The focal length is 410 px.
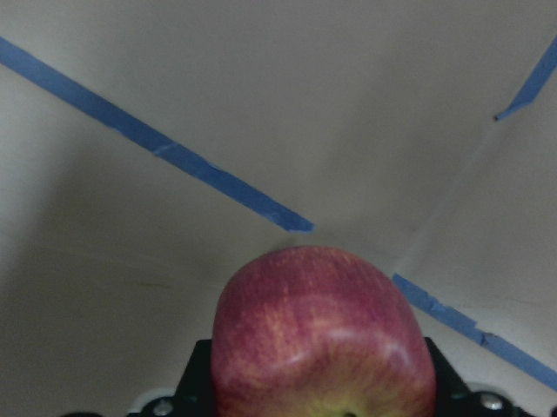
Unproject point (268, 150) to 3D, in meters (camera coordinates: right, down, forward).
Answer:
(-0.009, -0.029, 0.209)

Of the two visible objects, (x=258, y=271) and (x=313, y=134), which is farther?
(x=313, y=134)

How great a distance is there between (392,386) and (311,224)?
3.89 inches

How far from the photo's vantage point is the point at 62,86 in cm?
19.2

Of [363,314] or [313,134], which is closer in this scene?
[363,314]

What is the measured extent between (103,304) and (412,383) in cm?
16.2

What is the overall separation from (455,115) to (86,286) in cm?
21.6

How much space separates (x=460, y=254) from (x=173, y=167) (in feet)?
0.555

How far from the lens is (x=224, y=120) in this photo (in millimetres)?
203

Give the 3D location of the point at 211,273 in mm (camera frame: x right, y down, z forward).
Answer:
(-40, 36, 221)

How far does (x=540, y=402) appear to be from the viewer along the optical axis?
0.264 m

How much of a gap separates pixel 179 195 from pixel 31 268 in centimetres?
8.6

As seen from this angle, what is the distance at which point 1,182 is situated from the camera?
0.200 metres

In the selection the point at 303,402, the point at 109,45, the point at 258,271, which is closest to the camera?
the point at 303,402

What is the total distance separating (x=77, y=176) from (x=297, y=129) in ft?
0.369

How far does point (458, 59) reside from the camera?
213mm

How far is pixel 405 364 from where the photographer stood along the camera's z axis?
14.0cm

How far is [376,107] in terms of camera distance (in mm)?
211

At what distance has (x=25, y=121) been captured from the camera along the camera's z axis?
196mm

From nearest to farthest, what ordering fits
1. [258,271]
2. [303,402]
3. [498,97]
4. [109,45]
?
1. [303,402]
2. [258,271]
3. [109,45]
4. [498,97]

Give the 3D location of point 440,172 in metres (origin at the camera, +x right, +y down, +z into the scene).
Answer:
(0.085, -0.019, 0.223)

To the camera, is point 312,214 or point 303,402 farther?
point 312,214

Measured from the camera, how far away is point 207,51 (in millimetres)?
197
